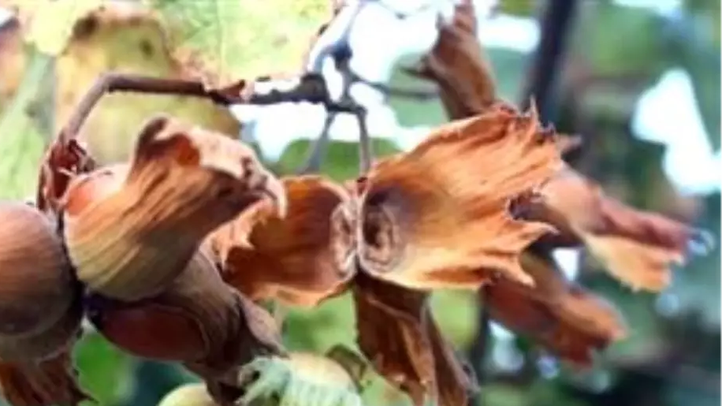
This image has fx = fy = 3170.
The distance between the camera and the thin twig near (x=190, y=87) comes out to 48.4 cm.
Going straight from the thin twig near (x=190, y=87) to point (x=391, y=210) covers 4.5 cm.
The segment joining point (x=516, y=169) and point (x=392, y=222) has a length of 1.9 cm.
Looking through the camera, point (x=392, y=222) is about 45.3 cm away.
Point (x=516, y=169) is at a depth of 44.9 cm.
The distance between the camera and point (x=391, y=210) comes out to 45.5 cm.
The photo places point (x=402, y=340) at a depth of 45.6 cm.
